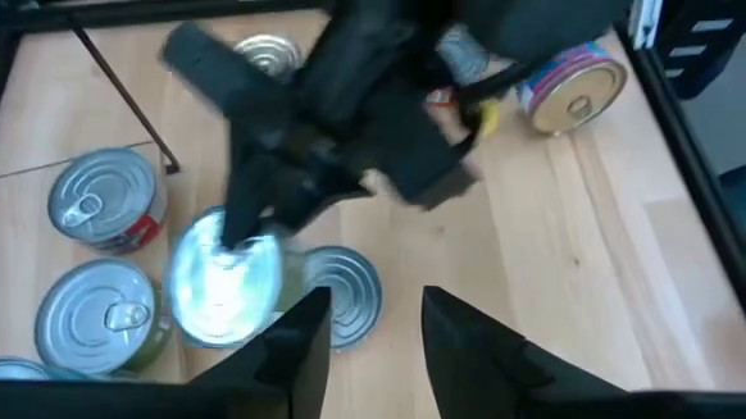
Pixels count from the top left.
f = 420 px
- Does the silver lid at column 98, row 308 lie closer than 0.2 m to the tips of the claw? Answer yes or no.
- No.
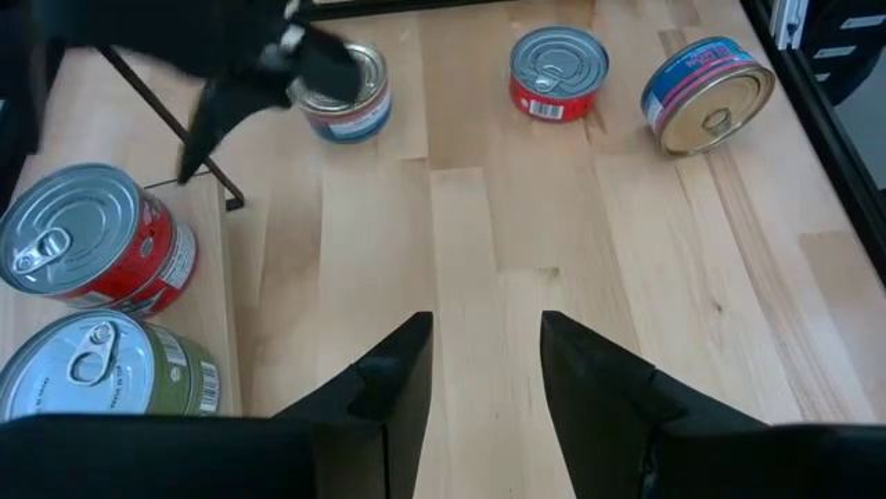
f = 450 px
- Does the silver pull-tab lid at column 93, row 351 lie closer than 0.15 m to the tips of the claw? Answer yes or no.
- No.
